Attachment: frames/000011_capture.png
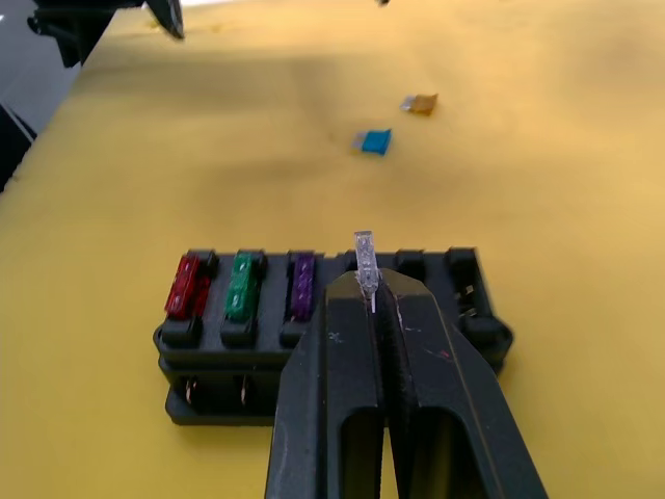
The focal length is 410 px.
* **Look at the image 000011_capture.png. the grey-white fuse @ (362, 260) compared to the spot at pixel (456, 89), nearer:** grey-white fuse @ (362, 260)
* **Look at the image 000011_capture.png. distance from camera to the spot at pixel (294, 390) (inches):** 2.5
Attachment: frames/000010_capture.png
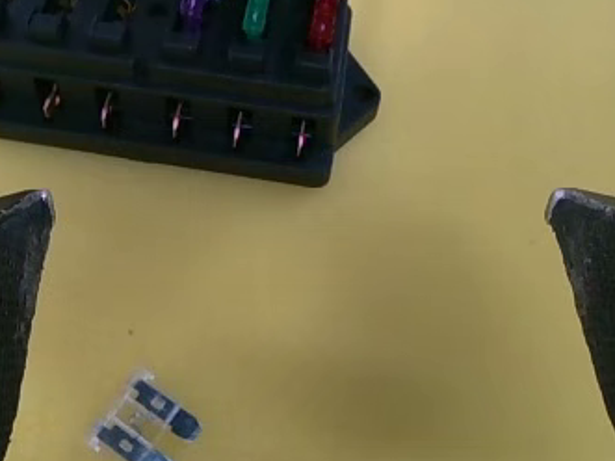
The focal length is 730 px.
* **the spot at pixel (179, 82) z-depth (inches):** 6.6
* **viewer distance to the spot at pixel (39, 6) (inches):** 6.6
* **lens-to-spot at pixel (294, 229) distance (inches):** 6.9
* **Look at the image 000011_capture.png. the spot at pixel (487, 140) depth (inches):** 8.2
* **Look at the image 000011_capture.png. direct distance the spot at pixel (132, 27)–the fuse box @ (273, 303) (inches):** 12.7
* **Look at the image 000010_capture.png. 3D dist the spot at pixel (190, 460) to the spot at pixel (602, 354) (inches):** 3.3
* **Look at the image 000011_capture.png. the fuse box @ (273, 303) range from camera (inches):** 4.6
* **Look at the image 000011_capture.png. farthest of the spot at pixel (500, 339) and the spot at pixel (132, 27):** spot at pixel (132, 27)
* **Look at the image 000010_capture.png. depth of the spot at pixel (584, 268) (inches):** 4.0
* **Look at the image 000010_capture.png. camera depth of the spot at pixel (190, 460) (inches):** 5.8
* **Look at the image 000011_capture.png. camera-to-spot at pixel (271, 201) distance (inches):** 7.1
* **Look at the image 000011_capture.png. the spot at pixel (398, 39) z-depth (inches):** 11.5
